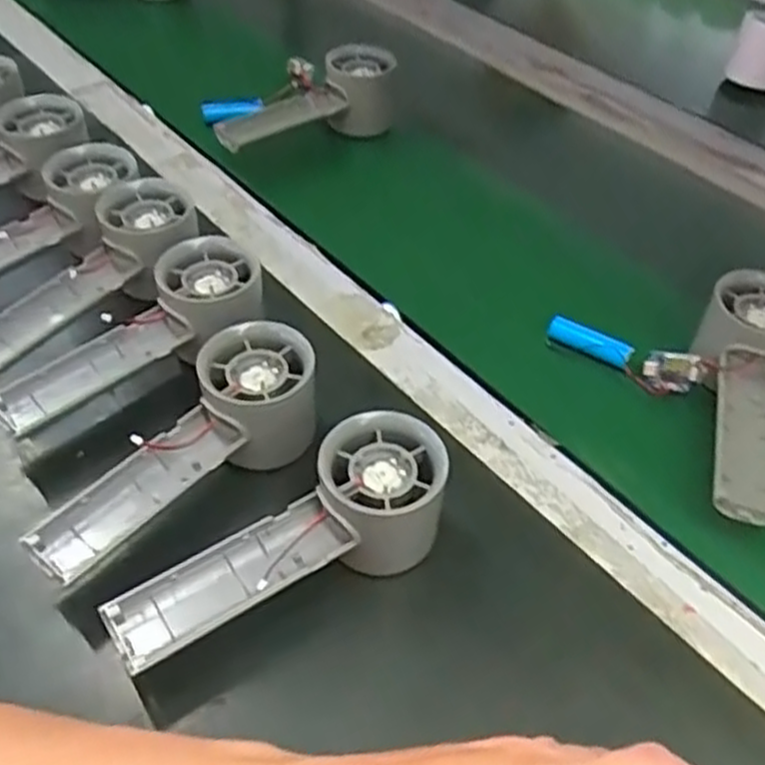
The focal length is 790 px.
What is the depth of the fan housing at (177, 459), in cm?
38.4
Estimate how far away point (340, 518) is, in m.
0.325
